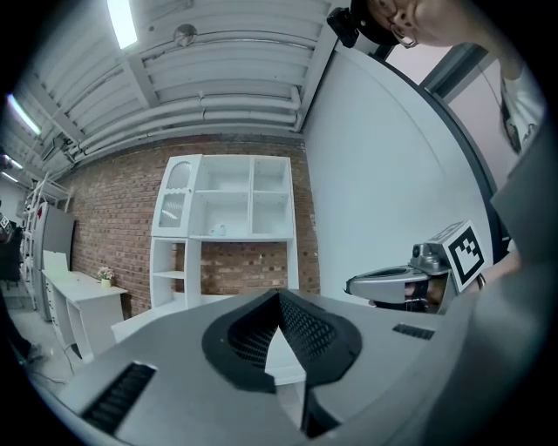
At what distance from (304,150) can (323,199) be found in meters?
0.75

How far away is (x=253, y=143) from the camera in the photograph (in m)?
1.35

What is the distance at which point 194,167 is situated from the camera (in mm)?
831

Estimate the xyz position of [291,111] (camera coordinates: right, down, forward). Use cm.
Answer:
(13.1, -120.6, 115.0)

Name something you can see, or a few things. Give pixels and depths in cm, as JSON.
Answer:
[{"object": "tissue pack", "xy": [216, 229], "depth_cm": 81.0}]

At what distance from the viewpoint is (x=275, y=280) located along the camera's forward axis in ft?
3.52

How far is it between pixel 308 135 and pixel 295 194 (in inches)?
30.55

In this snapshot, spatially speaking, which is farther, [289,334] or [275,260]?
[275,260]

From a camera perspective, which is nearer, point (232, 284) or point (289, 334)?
point (289, 334)

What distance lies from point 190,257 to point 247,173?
32.45 inches

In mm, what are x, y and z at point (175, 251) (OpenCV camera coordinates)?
(-900, 241, 960)

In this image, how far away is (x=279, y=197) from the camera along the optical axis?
97.3 cm

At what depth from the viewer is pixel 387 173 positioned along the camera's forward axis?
0.53 meters

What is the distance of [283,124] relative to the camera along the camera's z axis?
1281 mm

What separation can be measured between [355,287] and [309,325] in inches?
5.07

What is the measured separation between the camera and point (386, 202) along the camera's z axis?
1.820 feet

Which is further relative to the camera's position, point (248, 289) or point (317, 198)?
point (317, 198)

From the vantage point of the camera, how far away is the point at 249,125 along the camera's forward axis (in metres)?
1.25
